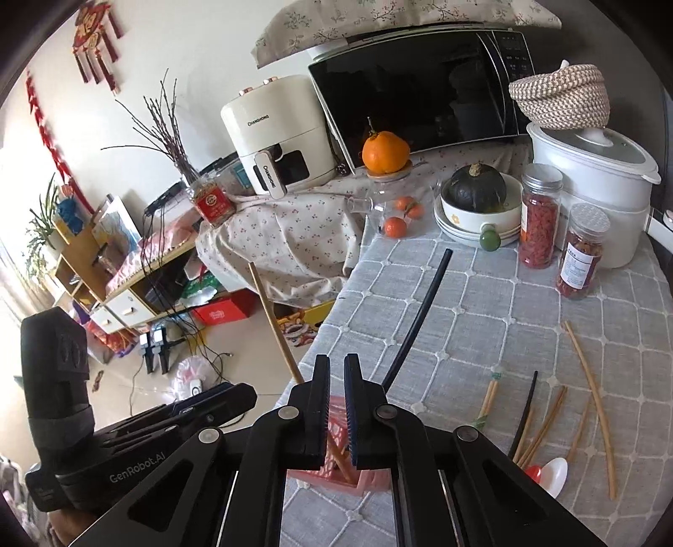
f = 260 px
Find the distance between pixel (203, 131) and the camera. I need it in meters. 0.684 m.
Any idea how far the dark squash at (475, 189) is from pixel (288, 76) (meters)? Around 0.457 m.
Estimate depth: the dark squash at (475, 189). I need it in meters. Estimated at 0.330 m.
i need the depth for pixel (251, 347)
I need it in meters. It's about 0.902 m away.
